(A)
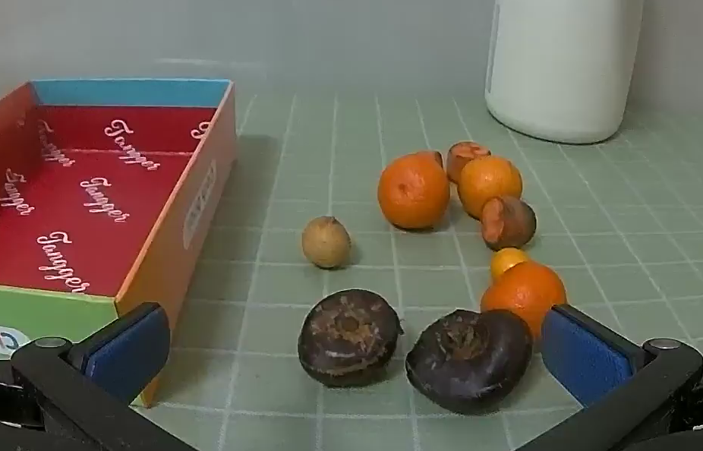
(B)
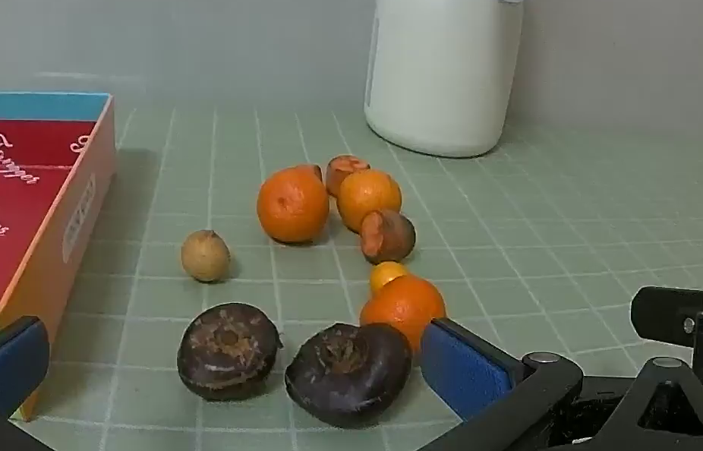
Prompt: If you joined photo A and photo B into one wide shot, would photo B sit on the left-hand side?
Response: no

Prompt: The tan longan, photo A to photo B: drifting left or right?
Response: left

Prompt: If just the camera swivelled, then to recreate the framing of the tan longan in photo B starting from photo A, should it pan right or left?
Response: right

